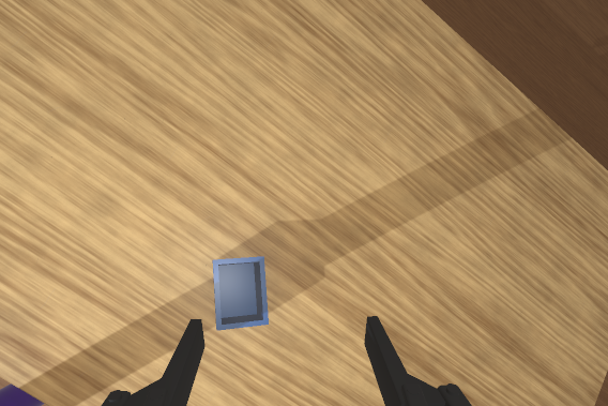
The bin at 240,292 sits 34.0 cm from the gripper's fingertips.
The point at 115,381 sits 39.9 cm from the gripper's fingertips.
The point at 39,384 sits 44.4 cm from the gripper's fingertips.
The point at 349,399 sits 42.6 cm from the gripper's fingertips.
